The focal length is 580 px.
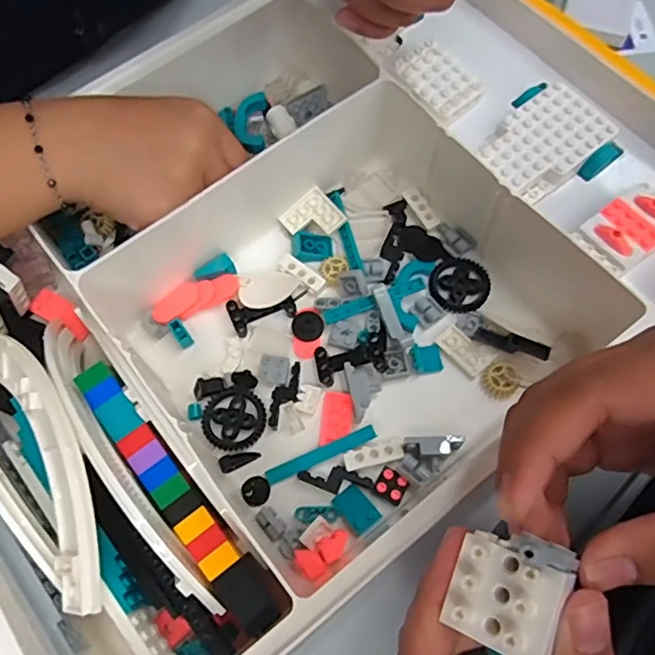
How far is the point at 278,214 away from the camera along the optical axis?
380mm

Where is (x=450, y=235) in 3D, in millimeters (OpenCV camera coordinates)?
(76, -56, 365)

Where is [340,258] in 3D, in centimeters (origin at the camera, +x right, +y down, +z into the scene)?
(0.8, -4.2, 36.1)

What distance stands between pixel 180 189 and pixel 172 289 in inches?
2.89

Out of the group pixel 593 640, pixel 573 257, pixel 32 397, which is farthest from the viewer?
pixel 573 257

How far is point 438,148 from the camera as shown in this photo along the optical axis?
0.333m

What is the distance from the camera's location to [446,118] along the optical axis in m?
0.336

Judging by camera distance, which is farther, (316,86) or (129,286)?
(316,86)

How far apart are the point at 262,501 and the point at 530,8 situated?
1.071 ft

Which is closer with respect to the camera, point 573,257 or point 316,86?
point 573,257

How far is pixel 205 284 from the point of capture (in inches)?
13.89

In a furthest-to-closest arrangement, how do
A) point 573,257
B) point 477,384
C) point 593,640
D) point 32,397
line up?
point 477,384 → point 573,257 → point 32,397 → point 593,640

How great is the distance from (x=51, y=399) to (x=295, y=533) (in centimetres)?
13.7

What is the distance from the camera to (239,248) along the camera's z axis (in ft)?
1.207

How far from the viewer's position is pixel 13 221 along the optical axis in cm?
29.4

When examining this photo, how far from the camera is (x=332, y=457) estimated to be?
0.311 meters

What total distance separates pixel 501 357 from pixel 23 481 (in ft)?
0.845

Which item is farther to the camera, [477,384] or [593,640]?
[477,384]

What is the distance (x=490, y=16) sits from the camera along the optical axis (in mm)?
374

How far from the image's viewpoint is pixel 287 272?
0.359 metres

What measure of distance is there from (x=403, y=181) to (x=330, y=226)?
62mm

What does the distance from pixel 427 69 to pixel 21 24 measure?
0.836 feet

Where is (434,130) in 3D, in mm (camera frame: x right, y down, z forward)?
(59, -108, 326)
